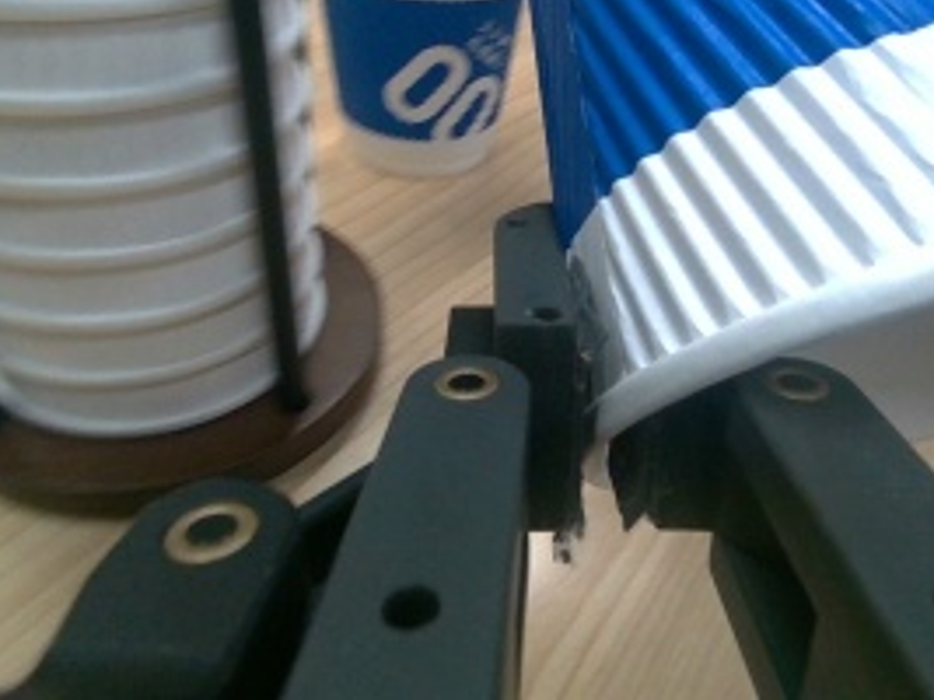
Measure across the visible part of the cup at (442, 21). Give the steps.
True span ≈ 6.2 cm
Endpoints: (327, 21), (515, 21)
Span in the image = 515 − 327 = 188 px
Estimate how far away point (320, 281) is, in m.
0.193
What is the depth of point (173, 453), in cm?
16.2
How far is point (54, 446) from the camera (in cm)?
16.0
